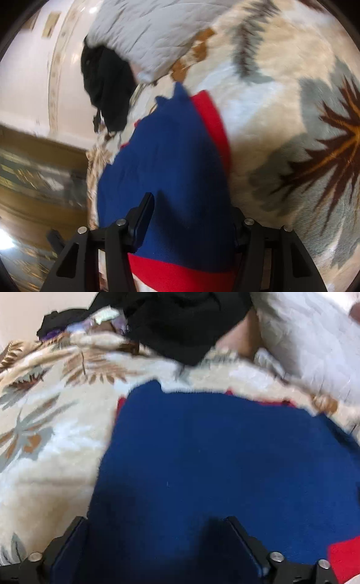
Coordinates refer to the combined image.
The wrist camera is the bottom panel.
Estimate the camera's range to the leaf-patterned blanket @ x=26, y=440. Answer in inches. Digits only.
6.9

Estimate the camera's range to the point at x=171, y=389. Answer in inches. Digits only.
11.1

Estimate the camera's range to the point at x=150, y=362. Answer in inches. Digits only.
13.4

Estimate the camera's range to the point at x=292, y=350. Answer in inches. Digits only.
12.5

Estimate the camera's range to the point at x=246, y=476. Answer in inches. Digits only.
6.1

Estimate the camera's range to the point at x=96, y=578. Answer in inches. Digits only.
3.2

